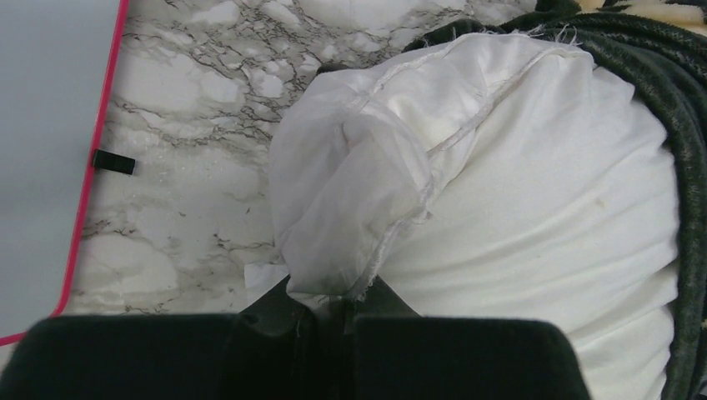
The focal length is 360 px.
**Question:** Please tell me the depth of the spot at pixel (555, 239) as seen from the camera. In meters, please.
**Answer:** 0.183 meters

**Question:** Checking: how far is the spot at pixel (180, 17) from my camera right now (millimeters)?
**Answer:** 301 millimeters

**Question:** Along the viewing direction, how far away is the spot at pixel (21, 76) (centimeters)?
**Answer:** 22.9 centimeters

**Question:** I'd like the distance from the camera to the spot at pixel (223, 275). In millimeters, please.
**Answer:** 330 millimeters

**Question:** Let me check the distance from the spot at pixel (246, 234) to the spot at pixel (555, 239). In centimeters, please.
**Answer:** 25.5 centimeters

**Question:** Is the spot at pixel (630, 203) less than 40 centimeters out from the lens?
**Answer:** yes

